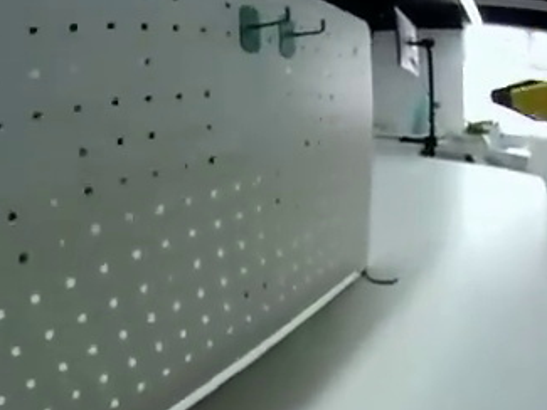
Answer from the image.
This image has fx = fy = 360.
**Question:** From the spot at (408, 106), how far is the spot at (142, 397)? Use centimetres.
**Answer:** The distance is about 504.9 cm.

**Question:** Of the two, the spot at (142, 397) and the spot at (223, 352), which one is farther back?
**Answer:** That would be the spot at (223, 352).

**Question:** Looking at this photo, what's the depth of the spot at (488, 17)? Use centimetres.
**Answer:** Approximately 406.0 cm.

